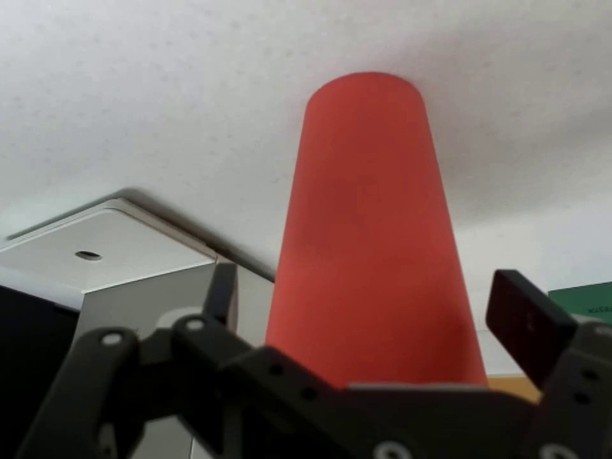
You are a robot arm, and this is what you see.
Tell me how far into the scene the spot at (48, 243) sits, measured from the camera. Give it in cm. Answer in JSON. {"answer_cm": 35.5}
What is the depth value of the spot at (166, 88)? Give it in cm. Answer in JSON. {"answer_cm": 22.8}
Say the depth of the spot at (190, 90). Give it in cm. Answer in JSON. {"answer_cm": 22.9}
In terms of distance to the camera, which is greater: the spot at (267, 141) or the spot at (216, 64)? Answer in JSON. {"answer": "spot at (267, 141)"}
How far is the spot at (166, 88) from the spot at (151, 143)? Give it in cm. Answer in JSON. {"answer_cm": 5.0}
